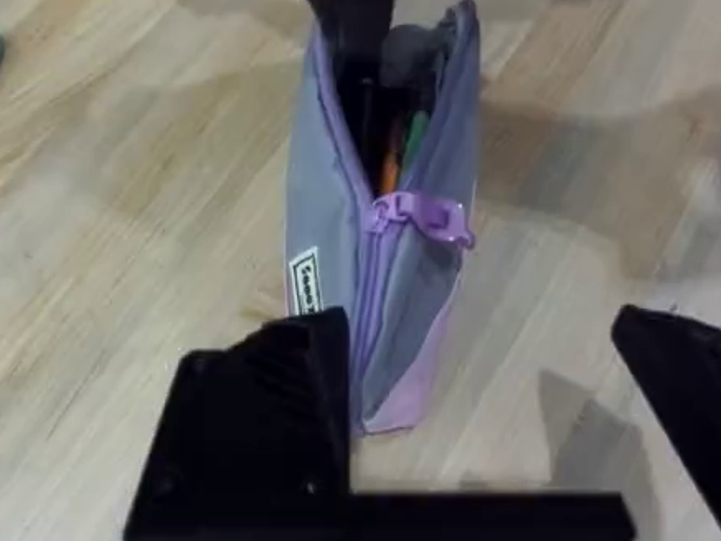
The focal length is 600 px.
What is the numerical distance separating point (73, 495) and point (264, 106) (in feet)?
0.837

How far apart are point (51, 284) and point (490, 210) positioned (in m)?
0.262

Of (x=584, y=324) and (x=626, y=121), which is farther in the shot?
(x=626, y=121)

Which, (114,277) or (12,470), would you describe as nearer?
(12,470)

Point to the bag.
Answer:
(390, 276)

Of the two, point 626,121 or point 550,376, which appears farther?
point 626,121

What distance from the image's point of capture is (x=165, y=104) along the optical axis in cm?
39.8

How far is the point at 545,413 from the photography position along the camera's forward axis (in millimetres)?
310

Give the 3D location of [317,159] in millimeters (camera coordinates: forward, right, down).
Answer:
(272, -19, -50)

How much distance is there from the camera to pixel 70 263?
35.4 cm

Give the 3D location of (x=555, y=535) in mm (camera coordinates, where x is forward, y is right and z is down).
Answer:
(94, 30, 41)

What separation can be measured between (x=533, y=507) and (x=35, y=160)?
0.387 meters

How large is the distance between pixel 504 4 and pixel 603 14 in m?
0.066

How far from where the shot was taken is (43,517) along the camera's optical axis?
29.9cm

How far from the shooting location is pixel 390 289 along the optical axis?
24.7 centimetres

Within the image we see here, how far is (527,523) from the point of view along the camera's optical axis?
0.317ft

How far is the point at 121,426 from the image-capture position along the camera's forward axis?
1.034ft

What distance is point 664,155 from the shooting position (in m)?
0.366
